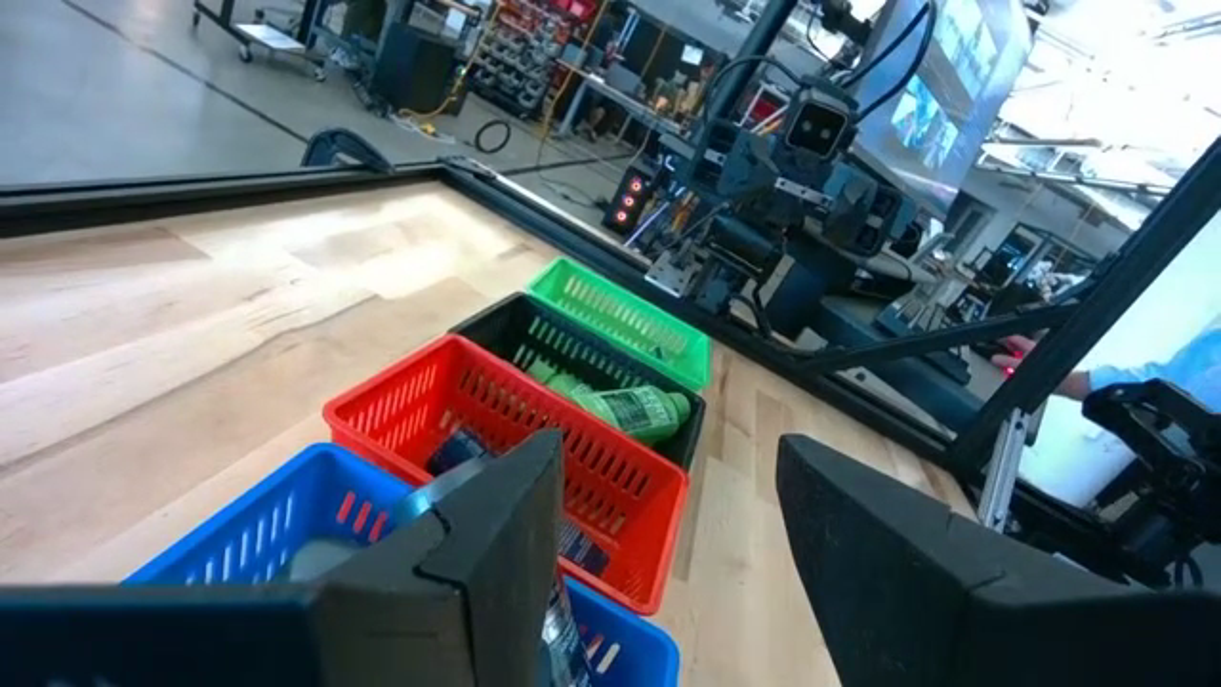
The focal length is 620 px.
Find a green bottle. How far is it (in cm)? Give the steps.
Location: (645, 411)
Edge pixels: (577, 396), (682, 424)
Span in pixels = sqrt((682 - 577)^2 + (424 - 396)^2) = 109 px
Actual span: about 6.7 cm
Distance from the camera = focal length * actual span / span in pixels = 620 * 6.7 / 109 = 38.1 cm
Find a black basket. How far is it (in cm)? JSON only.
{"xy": [523, 331], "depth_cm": 43.5}
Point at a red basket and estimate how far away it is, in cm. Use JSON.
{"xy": [451, 388], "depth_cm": 34.1}
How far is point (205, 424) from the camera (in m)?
0.29
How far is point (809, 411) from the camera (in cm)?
65.6
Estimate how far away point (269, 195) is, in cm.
50.0
